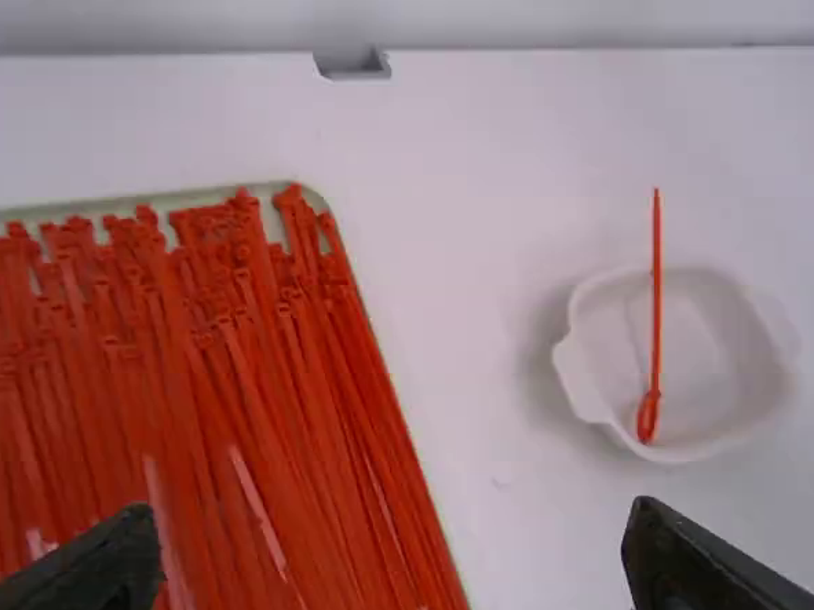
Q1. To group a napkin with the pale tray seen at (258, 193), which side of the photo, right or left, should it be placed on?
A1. left

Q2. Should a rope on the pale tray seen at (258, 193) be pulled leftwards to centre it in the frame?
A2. no

